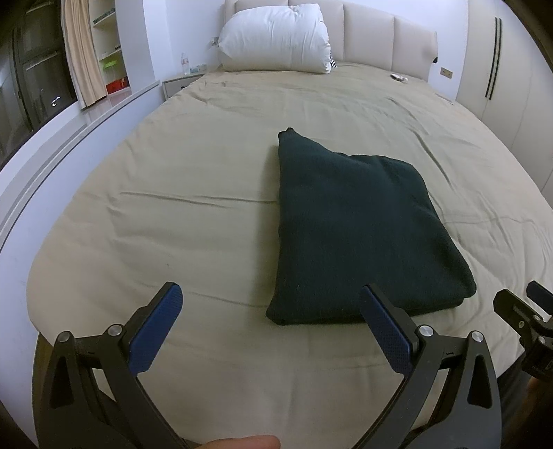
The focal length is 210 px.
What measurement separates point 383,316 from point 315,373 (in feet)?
0.399

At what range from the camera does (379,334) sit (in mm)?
82

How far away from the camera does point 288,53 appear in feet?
2.803

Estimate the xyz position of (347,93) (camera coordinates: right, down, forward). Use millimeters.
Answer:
(276, -499, 677)

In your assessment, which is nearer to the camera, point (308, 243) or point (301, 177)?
point (308, 243)

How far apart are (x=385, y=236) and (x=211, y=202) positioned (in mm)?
230

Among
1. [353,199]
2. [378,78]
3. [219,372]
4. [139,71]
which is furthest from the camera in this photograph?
[139,71]

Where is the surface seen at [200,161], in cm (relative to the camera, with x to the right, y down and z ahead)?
(-13.7, -11.5, 35.9)

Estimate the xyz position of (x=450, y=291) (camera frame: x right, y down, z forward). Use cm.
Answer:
(20.6, 7.9, 18.2)

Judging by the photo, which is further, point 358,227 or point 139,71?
point 139,71

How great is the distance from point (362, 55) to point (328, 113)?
147.4 cm

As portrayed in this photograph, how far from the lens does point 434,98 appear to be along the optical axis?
0.898 m

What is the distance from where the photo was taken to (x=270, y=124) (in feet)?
1.490

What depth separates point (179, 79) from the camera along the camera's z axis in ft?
4.262

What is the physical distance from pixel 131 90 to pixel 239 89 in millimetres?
1517

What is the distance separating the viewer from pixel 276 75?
82.4 cm

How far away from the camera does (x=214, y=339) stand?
0.578 feet

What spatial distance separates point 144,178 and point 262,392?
0.374 metres

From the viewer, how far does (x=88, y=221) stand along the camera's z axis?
0.262 meters

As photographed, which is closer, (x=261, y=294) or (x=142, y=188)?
(x=261, y=294)

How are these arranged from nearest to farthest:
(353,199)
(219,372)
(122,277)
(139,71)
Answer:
(219,372) < (122,277) < (353,199) < (139,71)

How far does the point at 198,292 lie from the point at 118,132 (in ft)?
4.994

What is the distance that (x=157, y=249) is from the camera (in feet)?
0.762
